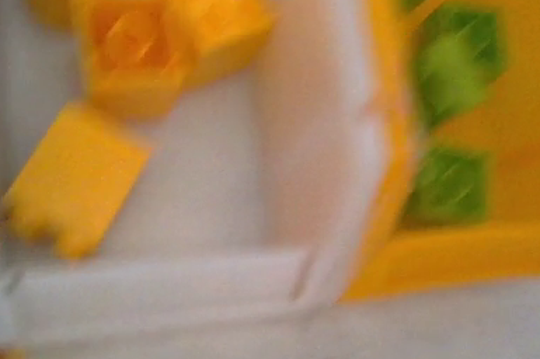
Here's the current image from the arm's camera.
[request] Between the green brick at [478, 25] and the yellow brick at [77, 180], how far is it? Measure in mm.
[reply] Approximately 195 millimetres
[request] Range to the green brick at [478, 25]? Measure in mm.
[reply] Approximately 254 millimetres
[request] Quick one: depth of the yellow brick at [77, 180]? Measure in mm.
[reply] Approximately 175 millimetres
